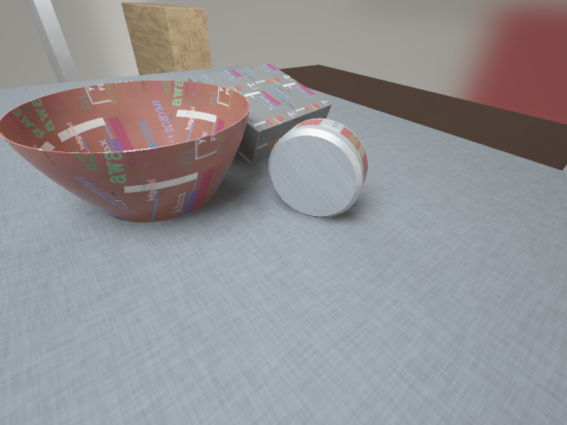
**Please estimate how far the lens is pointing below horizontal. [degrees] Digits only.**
37

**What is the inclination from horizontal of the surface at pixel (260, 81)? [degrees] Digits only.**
17

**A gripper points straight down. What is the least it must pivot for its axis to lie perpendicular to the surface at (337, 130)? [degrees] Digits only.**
18

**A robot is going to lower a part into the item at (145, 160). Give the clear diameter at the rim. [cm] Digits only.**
19.1

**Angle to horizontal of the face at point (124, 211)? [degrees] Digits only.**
61

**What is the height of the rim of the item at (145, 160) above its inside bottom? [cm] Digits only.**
8.2

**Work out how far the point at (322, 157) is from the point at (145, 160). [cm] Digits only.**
12.8

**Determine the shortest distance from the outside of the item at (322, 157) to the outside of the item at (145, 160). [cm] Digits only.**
2.9

